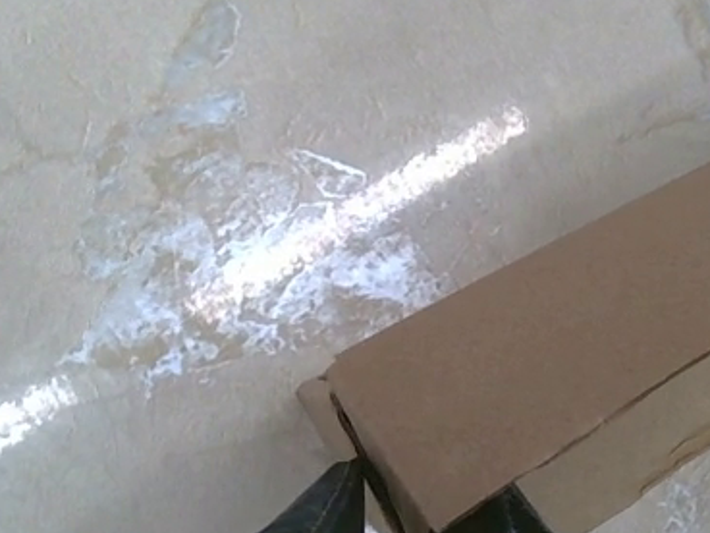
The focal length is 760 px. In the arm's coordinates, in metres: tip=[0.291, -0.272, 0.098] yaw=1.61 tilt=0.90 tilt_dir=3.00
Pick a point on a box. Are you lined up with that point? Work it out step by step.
Box: at (662, 329)
Going straight down, the gripper lands at: (420, 483)
Offset right in the picture ≈ 0.039 m
Offset up in the picture ≈ 0.030 m
Picture right, in the arm's axes = (cos(yaw), sin(yaw)) = (cos(1.61), sin(1.61)) = (-0.039, 0.999)
Picture up, in the arm's axes = (-sin(yaw), cos(yaw)) = (-0.999, -0.039)
Move = offset right × picture right + offset up × picture up = 0.039 × (-0.039, 0.999) + 0.030 × (-0.999, -0.039) = (-0.031, 0.038) m
Goal = tip + move = (0.291, -0.272) + (-0.031, 0.038) = (0.260, -0.234) m
Distance to move = √((-0.031)² + 0.038²) = 0.049 m
Lined up (within 0.02 m)? 0.049 ≥ 0.02, so no
